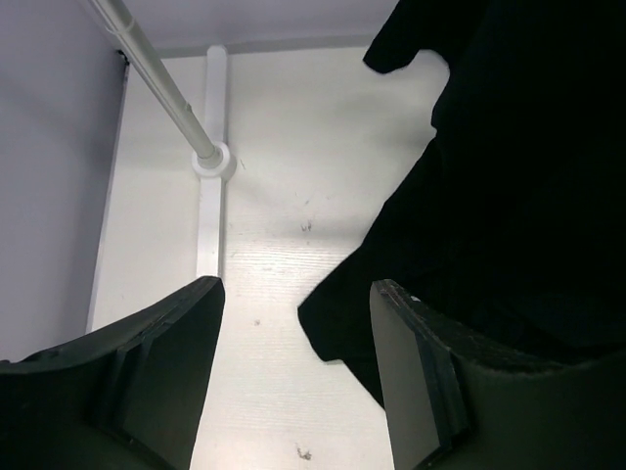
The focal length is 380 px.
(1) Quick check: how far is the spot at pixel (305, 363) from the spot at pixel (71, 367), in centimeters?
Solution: 42.6 centimeters
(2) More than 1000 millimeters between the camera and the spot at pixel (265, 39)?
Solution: nope
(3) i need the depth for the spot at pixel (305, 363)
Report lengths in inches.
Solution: 18.2 inches
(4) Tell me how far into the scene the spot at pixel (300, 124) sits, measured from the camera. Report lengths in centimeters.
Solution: 55.0 centimeters
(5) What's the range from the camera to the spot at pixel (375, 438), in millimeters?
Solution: 434 millimeters
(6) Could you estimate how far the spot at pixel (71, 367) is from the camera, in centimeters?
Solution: 5.8 centimeters
